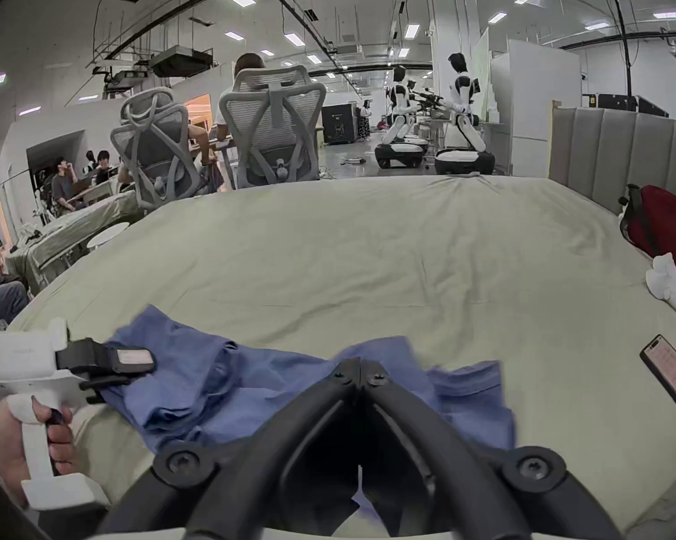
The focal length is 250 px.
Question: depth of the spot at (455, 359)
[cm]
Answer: I'd estimate 24.8 cm.

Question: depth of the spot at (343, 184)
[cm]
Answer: I'd estimate 95.1 cm.

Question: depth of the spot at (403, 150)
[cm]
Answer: I'd estimate 325.5 cm.

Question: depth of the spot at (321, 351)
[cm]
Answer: I'd estimate 28.7 cm.

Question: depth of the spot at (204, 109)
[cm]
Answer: I'd estimate 550.6 cm.

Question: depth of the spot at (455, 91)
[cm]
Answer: I'd estimate 209.8 cm.

